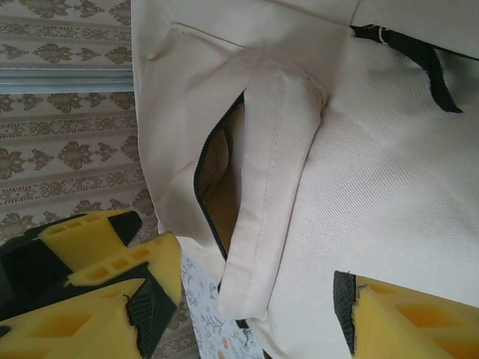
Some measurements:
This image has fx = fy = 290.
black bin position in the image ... Black bin not found.
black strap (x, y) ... column 419, row 60
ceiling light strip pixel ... Not in frame.
